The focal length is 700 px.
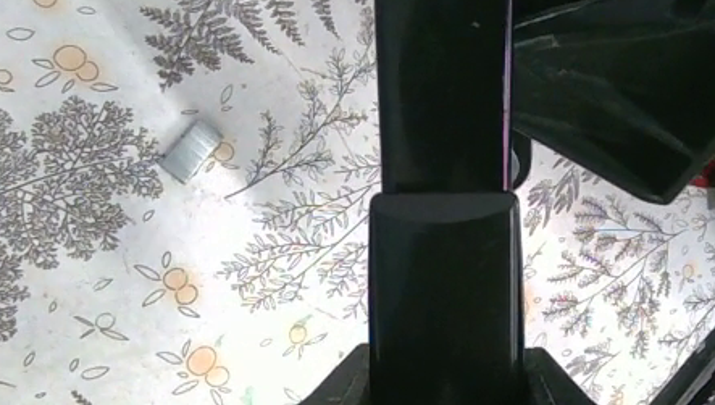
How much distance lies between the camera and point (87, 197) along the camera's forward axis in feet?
0.974

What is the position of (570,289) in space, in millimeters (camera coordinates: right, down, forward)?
(121, 49, 380)

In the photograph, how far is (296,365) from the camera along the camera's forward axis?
0.322 metres

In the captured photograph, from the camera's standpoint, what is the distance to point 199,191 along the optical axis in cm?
31.2

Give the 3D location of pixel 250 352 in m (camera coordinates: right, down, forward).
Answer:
(-0.046, 0.067, 0.315)

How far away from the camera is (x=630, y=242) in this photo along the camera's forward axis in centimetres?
39.8

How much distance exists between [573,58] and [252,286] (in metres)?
0.192

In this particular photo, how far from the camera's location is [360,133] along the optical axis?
13.41 inches

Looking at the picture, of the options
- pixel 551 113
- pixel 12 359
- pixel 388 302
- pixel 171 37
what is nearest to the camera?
pixel 388 302

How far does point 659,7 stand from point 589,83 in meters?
0.028

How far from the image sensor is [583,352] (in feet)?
1.250

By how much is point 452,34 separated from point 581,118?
0.075 metres

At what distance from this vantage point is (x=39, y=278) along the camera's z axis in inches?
11.36

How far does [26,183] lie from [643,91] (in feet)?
0.762

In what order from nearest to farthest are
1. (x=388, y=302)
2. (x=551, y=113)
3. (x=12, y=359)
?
(x=388, y=302)
(x=551, y=113)
(x=12, y=359)

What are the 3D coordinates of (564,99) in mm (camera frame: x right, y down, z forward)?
(55, -28, 182)

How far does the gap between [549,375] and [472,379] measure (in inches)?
0.54

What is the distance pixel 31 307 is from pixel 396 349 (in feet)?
0.699

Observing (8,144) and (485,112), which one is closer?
(485,112)

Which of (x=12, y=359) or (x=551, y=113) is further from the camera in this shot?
(x=12, y=359)

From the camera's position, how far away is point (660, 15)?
149mm

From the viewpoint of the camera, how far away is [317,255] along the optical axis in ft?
1.078

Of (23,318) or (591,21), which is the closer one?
(591,21)
